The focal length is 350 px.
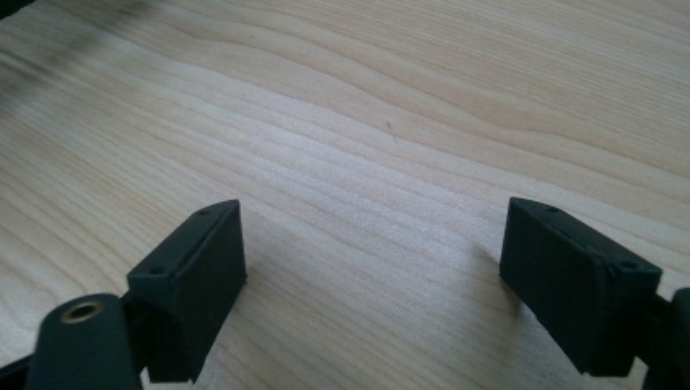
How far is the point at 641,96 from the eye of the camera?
0.585 ft

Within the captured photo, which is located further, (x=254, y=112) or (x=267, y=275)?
(x=254, y=112)

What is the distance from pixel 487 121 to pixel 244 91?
4.84 inches

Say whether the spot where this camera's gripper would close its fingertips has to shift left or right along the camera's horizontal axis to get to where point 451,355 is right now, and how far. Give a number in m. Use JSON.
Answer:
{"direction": "right", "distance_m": 0.029}

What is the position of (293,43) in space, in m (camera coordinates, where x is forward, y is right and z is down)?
(0.199, -0.028, -0.087)

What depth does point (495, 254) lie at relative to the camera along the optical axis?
0.140 meters

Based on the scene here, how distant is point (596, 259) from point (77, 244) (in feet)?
0.579

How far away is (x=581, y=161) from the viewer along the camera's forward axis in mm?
160

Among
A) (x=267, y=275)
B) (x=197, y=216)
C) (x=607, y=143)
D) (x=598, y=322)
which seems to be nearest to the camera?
(x=598, y=322)

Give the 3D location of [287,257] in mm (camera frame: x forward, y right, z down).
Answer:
(141, -22, 25)

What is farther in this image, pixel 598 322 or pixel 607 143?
pixel 607 143

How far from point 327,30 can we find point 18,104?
168 mm

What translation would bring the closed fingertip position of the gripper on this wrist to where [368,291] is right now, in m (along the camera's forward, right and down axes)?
(0.022, 0.000, 0.028)

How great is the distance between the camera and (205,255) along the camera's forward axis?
0.255ft

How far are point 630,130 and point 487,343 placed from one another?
12.9 centimetres

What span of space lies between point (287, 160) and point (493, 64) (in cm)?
12.4

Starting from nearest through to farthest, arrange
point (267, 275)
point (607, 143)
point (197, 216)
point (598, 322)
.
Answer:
point (598, 322) < point (197, 216) < point (267, 275) < point (607, 143)

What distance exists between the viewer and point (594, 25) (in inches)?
8.10

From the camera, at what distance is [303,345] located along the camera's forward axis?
125mm

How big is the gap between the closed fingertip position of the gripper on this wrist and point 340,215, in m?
0.038

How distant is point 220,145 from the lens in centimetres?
16.7

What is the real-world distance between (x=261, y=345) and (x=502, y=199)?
0.114 metres

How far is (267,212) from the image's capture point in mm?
150

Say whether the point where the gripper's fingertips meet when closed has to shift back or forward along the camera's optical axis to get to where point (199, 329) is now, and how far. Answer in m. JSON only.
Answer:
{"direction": "back", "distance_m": 0.038}

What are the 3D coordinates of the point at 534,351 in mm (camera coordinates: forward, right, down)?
(123, 67, 55)

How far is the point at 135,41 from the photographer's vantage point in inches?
7.97

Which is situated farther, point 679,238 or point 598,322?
point 679,238
